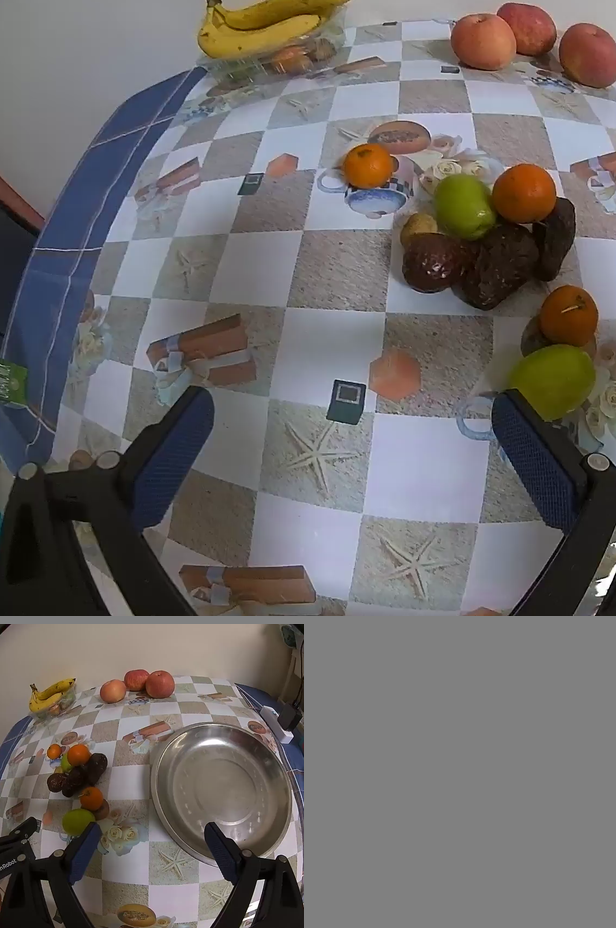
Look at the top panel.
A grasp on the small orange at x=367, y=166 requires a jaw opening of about 1.5 in.
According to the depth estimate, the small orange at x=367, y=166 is 9.0 in from the camera.
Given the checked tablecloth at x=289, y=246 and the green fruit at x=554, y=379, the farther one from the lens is the checked tablecloth.
